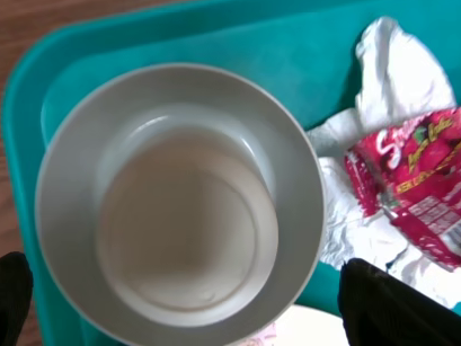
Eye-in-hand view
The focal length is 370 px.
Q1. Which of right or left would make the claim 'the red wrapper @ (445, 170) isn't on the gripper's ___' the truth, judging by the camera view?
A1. Left.

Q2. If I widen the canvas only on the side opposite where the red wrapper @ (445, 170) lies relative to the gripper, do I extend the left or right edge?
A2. Left.

